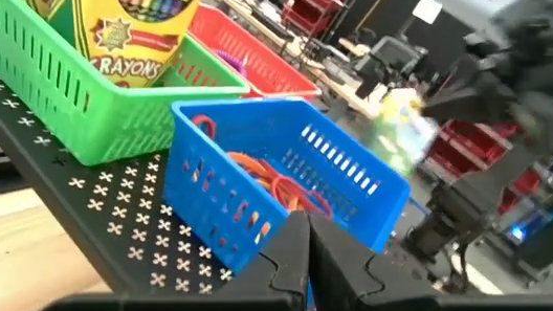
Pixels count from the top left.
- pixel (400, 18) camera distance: 4.137 m.
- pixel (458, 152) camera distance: 3.701 m.
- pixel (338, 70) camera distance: 2.012 m.
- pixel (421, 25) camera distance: 3.866 m.
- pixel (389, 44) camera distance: 2.694 m.
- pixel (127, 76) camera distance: 0.215 m.
